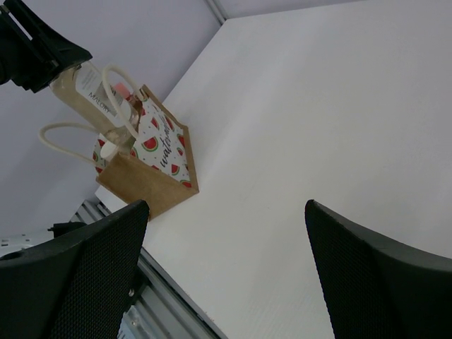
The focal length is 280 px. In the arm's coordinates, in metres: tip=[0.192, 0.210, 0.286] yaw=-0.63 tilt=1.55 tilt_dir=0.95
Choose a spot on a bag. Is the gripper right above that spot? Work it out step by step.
Bag: at (134, 179)
Where the gripper would land: (347, 301)
Offset right in the image ≈ -0.296 m
Offset up in the image ≈ 0.221 m
Image right, in the arm's axes = (cos(yaw), sin(yaw)) = (cos(-0.63), sin(-0.63)) = (0.808, -0.589)
Image up, in the arm's axes = (-sin(yaw), cos(yaw)) = (0.589, 0.808)
Move = offset right * image right + offset up * image up = -0.296 * (0.808, -0.589) + 0.221 * (0.589, 0.808) = (-0.109, 0.353) m
Goal = tip + move = (0.192, 0.210) + (-0.109, 0.353) = (0.083, 0.563) m
Length of the move = sqrt((-0.109)^2 + 0.353^2) = 0.369 m
Lined up (within 0.02 m)? 0.369 >= 0.02, so no
